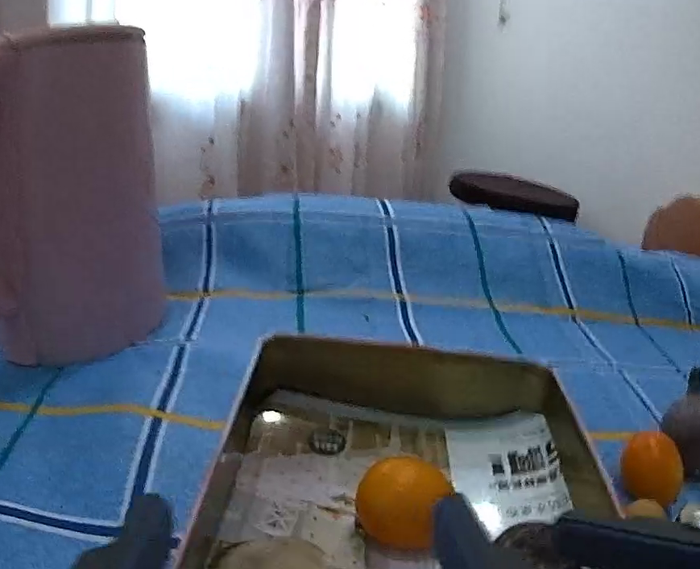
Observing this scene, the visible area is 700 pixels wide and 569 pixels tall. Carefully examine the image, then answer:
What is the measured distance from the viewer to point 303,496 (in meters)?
0.197

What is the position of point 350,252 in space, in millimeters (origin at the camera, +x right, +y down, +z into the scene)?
(0, -26, 407)

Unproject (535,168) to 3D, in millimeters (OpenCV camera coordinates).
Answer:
(981, -645, 2449)

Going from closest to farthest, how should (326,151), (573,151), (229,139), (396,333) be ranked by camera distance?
(396,333) < (229,139) < (326,151) < (573,151)

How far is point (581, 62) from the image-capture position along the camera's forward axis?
2168mm

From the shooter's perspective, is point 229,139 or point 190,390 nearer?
point 190,390

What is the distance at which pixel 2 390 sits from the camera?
0.785 feet

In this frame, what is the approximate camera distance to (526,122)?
7.876ft

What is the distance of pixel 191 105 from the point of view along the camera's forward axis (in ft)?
3.687

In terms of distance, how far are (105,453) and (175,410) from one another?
47mm

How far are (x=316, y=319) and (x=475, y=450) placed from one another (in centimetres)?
16.0

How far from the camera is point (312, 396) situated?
0.830ft

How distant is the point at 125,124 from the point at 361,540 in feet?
0.875

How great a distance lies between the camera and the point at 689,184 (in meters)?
2.087

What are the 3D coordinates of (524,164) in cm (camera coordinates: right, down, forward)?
(92.9, -66.1, 246.8)

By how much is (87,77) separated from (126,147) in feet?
0.181

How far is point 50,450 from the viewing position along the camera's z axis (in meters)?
0.199

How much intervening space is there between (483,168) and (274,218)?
2.350 m

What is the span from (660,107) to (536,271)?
2.368m

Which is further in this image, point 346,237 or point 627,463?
point 346,237

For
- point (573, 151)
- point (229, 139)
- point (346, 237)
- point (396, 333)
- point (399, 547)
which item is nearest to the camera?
point (399, 547)

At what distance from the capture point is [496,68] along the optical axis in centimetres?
236.7

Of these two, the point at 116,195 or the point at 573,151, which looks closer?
the point at 116,195
